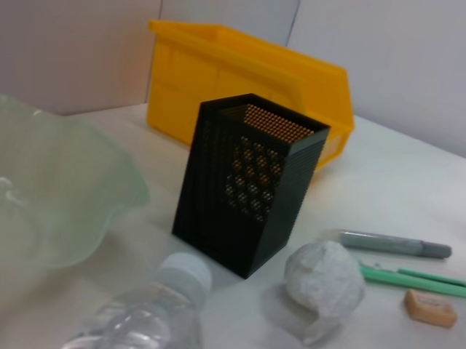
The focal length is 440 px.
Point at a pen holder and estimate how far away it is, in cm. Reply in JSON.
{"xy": [251, 182], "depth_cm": 29.5}
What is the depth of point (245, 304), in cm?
29.6
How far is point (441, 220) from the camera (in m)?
0.501
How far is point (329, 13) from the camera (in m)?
0.843
